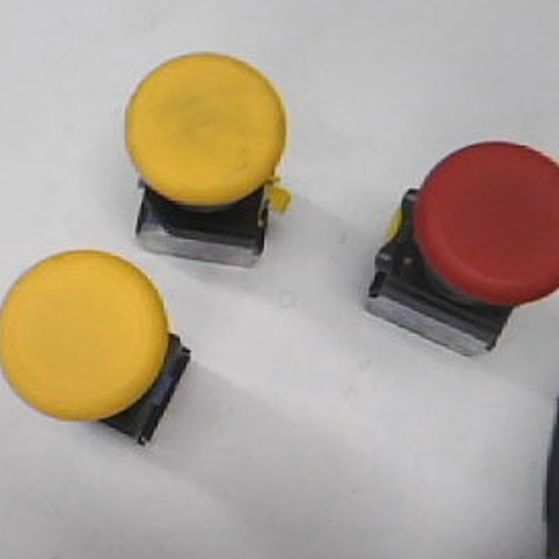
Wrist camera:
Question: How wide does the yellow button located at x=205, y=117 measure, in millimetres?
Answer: 37 mm

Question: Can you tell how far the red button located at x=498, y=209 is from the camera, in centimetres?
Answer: 22.6 cm

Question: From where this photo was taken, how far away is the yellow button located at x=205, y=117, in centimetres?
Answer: 23.3 cm

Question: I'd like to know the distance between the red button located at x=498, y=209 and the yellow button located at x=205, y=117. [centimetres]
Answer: 7.0 cm

